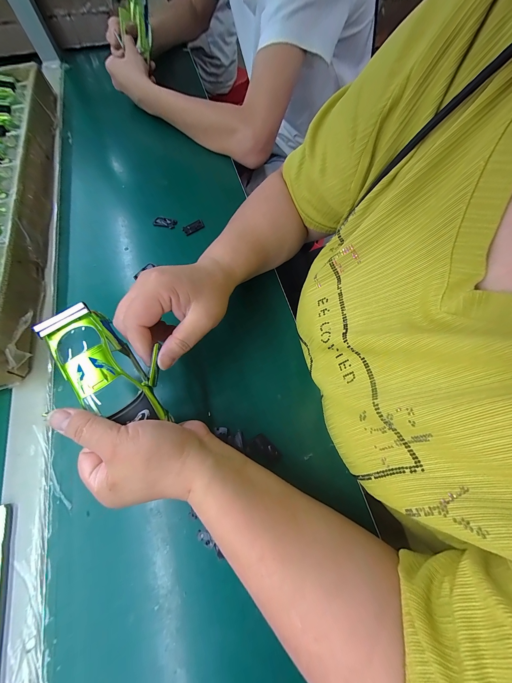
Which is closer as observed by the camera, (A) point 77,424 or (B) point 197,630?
(A) point 77,424

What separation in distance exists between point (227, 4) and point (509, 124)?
1.328m

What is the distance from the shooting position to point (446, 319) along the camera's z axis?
165mm

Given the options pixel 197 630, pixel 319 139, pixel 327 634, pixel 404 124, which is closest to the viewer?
pixel 327 634

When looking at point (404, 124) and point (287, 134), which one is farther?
point (287, 134)

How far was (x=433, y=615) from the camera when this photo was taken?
144 mm

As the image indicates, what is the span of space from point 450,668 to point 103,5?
111.5 cm

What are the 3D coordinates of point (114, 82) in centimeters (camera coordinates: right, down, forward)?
(-27.3, -49.8, 47.9)

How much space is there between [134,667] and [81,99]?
2.938 feet

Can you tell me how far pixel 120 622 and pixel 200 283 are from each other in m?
0.299

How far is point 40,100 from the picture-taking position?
45.4 cm

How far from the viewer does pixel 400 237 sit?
19.4cm

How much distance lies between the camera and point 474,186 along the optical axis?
0.502ft

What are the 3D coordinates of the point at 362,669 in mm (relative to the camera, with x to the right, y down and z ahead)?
(62, 190, 145)

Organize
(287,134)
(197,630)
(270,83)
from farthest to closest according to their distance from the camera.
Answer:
(287,134) > (270,83) > (197,630)

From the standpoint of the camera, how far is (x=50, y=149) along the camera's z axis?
1.437ft

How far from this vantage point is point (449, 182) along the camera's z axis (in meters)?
0.165

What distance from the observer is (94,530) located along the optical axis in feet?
0.777

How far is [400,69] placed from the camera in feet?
0.555

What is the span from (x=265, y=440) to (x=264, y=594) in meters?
0.122

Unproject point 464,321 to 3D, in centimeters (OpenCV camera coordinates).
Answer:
(13.0, -1.3, 15.6)

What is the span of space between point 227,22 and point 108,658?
5.119 feet

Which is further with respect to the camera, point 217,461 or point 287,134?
point 287,134
